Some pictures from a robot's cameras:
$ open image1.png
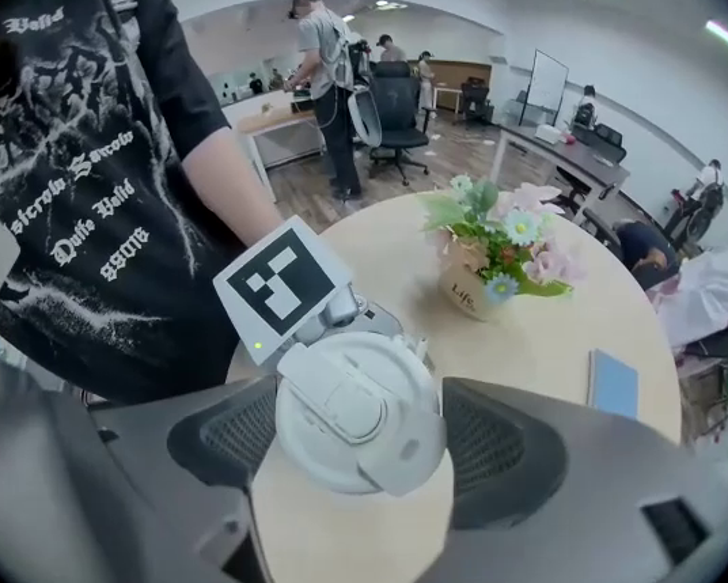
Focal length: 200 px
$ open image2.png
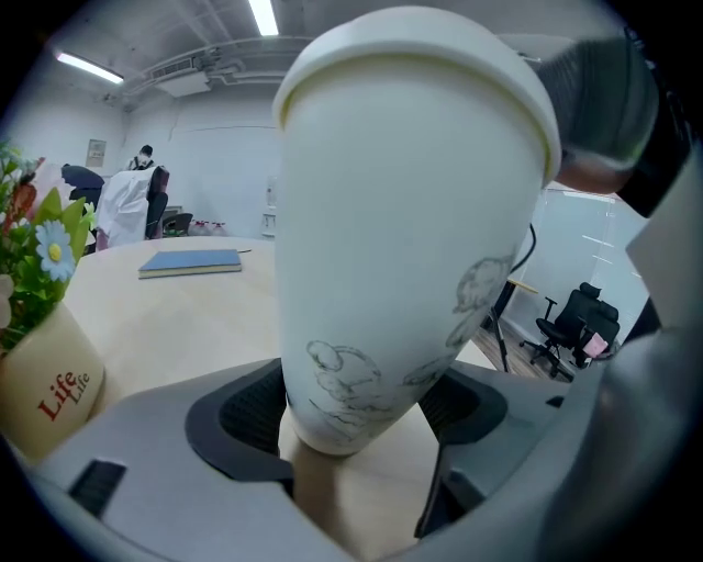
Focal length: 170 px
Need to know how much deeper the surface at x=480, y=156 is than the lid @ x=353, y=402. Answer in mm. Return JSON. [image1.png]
{"estimate_mm": 2322}
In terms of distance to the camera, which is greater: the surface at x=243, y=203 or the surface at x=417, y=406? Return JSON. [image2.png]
{"estimate": "surface at x=243, y=203"}
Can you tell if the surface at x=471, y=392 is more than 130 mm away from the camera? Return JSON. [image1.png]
{"estimate": false}
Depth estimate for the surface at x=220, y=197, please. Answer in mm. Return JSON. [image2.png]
{"estimate_mm": 2143}
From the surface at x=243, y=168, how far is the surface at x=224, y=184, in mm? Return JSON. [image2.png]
{"estimate_mm": 410}
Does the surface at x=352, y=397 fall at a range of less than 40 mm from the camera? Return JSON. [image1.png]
{"estimate": false}
